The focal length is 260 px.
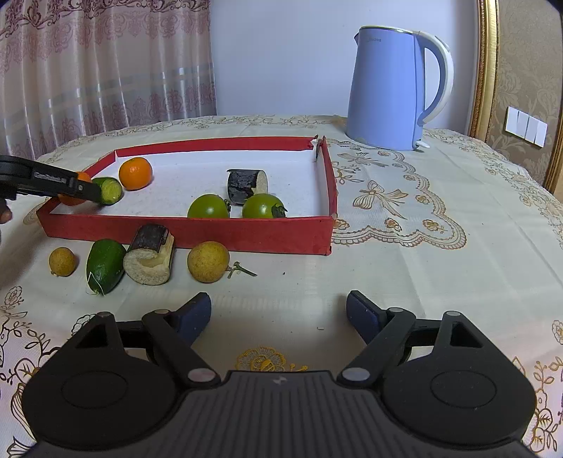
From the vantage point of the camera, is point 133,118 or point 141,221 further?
point 133,118

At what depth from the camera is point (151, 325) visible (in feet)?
0.26

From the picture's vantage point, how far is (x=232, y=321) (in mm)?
152

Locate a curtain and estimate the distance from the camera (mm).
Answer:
(105, 70), 746 mm

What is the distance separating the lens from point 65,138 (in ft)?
2.39

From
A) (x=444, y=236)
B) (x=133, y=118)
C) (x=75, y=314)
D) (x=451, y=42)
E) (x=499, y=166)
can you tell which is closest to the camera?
(x=75, y=314)

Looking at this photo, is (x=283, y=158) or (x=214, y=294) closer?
(x=214, y=294)

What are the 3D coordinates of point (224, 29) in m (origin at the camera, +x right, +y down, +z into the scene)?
(-0.271, -1.024, 0.998)

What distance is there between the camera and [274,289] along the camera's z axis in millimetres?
173

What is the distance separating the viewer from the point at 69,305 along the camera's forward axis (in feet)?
0.49

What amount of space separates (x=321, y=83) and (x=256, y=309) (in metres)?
1.09

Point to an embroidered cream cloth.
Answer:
[422,229]

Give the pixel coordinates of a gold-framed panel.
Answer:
[487, 67]

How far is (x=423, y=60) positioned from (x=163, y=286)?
0.50m

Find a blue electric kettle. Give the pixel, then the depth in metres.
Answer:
[386, 87], 0.373 metres

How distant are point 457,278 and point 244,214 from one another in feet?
0.59

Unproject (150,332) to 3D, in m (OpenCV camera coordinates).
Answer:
(-0.042, 0.032, 0.075)

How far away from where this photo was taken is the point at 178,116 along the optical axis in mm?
1176

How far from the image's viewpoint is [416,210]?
0.26 meters

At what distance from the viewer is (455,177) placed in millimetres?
334

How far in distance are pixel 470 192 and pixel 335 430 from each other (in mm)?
378
